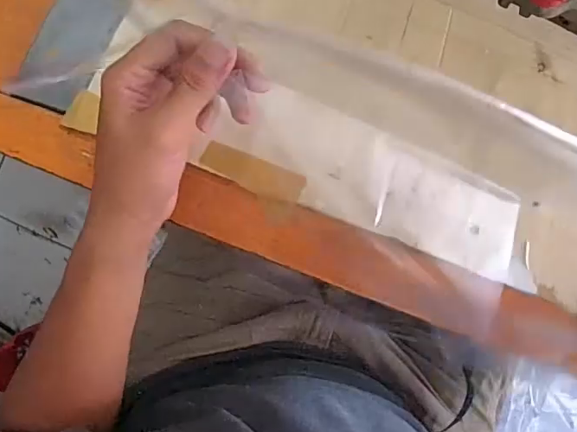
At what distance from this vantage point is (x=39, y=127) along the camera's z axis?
40.3cm

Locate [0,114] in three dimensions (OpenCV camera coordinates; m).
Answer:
(-0.246, -0.088, 0.405)

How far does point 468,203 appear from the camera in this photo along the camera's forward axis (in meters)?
0.39

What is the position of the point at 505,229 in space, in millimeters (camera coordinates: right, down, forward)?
(170, 11, 392)

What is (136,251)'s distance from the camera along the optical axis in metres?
0.33

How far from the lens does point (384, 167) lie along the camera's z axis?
395 mm

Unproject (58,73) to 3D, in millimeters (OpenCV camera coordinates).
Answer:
(-191, -122, 408)

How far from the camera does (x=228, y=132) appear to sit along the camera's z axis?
1.297 ft

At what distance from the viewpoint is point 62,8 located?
0.42m

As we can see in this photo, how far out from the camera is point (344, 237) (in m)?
0.40

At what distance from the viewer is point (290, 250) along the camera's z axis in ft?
1.31

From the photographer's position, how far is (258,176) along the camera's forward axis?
397 millimetres
